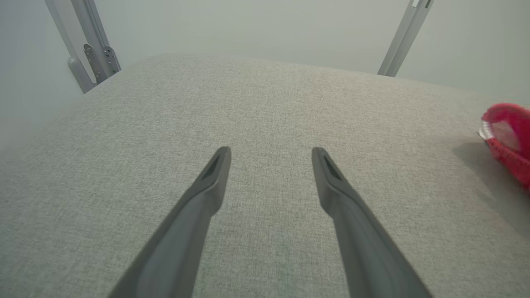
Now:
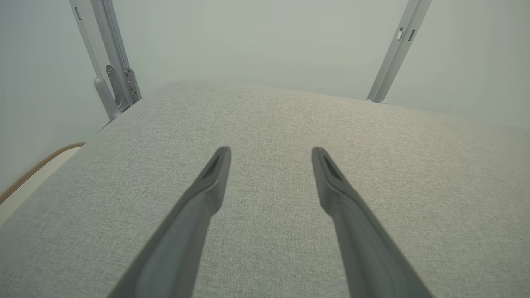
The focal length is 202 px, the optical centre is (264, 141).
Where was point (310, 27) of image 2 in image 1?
out of view
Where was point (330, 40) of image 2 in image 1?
out of view
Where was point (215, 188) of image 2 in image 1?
on the gripper
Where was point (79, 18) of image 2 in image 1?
out of view
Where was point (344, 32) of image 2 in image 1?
out of view
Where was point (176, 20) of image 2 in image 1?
out of view
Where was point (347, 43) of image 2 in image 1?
out of view
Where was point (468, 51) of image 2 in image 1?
out of view
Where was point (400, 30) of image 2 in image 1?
out of view
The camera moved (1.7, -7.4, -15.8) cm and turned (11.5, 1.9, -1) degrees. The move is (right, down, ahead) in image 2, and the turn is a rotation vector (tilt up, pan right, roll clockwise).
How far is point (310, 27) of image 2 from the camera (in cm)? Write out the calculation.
In image 1: out of view, so can't triangulate
Estimated depth ~ 62.2 cm
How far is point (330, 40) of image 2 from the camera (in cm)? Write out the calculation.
In image 1: out of view, so can't triangulate
Estimated depth ~ 64.0 cm
